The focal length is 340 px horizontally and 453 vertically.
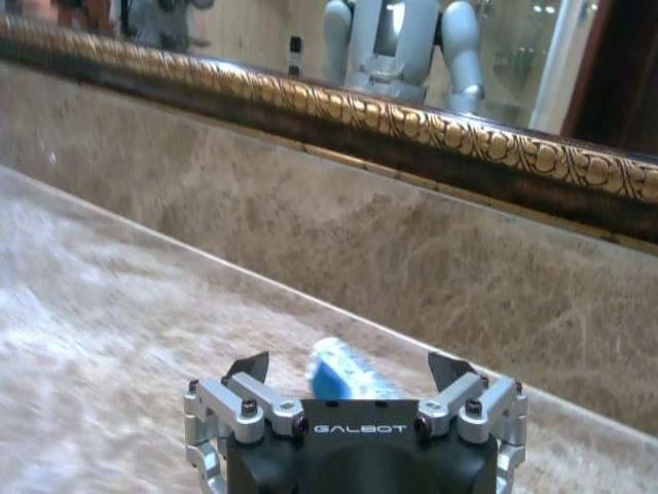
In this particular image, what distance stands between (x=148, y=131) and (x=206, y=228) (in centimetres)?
12.6

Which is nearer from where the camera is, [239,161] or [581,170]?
[581,170]

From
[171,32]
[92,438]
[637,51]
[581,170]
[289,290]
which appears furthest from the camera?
[171,32]

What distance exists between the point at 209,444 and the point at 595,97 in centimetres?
146.8

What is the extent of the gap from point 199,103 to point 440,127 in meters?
0.284

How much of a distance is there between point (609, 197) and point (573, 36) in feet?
4.109

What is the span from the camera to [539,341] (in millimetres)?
320

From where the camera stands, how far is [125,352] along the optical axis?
26.4 centimetres

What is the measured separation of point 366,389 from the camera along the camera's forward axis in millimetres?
228

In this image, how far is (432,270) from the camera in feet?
1.128

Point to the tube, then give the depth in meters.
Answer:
(343, 374), 0.236 meters

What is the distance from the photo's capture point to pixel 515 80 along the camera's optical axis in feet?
6.177

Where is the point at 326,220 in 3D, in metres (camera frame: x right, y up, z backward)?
(-0.006, 0.027, -0.373)

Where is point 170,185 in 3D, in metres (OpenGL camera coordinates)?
(-0.211, 0.066, -0.435)

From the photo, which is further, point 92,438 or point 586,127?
point 586,127

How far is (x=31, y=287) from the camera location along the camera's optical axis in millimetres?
308

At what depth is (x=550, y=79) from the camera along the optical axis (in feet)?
4.271

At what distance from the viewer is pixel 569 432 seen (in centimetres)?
28.8
